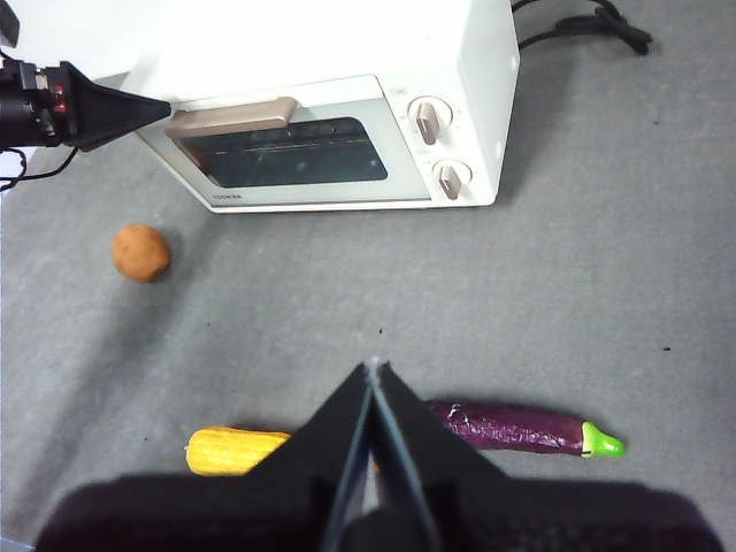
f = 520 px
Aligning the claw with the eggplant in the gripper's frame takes 8.5 cm to the right and 17.9 cm down.
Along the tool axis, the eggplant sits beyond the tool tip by 21.3 cm.
